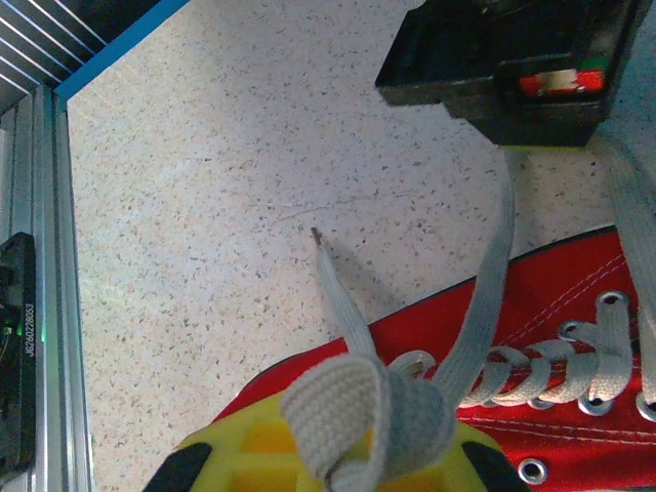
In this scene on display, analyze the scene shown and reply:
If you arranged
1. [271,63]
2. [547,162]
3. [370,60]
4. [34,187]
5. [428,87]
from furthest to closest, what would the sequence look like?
[34,187]
[271,63]
[370,60]
[547,162]
[428,87]

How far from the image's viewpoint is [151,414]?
0.237m

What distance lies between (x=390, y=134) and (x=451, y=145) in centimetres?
3.8

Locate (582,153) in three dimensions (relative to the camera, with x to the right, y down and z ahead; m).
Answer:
(0.120, -0.046, 0.188)

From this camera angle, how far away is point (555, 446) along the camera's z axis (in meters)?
0.122

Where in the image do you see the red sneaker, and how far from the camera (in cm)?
(615,446), 11.8 cm

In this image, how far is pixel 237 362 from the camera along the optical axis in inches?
8.86

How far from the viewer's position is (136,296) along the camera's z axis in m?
0.276

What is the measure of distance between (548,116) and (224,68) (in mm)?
281

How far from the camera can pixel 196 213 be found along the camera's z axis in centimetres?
28.1

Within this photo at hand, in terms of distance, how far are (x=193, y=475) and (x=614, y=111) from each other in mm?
227

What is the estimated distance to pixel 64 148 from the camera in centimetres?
39.6

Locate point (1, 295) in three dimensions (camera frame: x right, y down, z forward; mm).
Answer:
(-269, 37, 326)

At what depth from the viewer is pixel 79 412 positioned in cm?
26.0

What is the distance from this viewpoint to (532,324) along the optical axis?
14.6 cm

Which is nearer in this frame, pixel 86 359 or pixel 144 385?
pixel 144 385

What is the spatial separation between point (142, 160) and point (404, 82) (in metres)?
0.268

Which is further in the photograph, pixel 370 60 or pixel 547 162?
pixel 370 60
